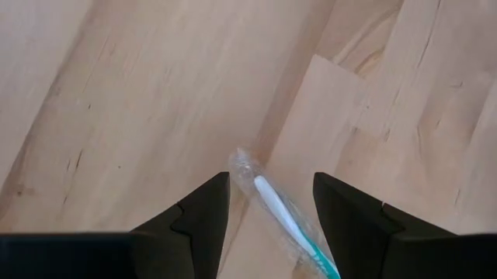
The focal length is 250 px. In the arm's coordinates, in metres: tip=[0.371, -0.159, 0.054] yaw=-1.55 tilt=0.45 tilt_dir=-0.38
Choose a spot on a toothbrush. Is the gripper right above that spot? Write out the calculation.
Toothbrush: at (272, 198)
Where the gripper would land: (250, 176)
Error right in the image ≈ 0.013 m
Error up in the image ≈ -0.014 m
Image right, in the arm's axes = (cos(yaw), sin(yaw)) = (cos(-1.55), sin(-1.55)) = (0.021, -1.000)
Image up, in the arm's axes = (-sin(yaw), cos(yaw)) = (1.000, 0.021)
Move = error right · image right + error up · image up = 0.013 · (0.021, -1.000) + (-0.014) · (1.000, 0.021) = (-0.014, -0.013) m
New position = tip + move = (0.371, -0.159) + (-0.014, -0.013) = (0.357, -0.172) m
Length of the move = √((-0.014)² + (-0.013)²) = 0.019 m
Lined up (within 0.02 m)? 0.019 < 0.02, so yes
